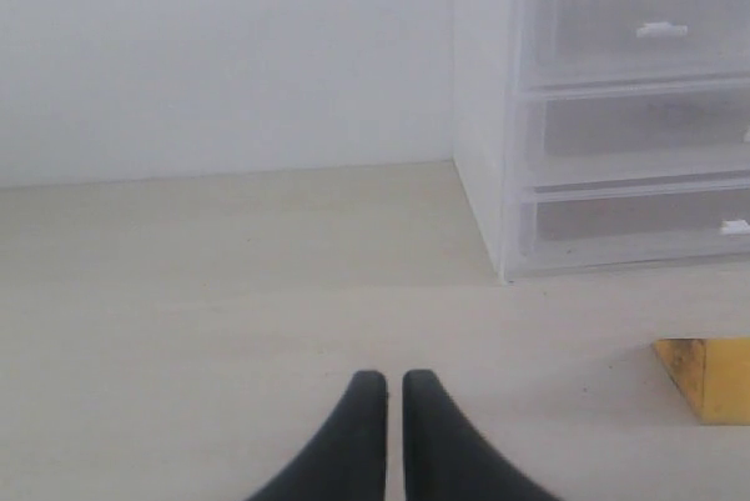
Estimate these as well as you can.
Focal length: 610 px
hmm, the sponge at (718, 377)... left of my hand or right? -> Going by the photo, right.
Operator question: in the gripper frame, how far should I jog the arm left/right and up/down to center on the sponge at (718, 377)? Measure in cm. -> You'd move 17.3 centimetres right and 10.0 centimetres down.
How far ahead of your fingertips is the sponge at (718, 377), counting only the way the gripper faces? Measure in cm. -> Roughly 19.5 centimetres.
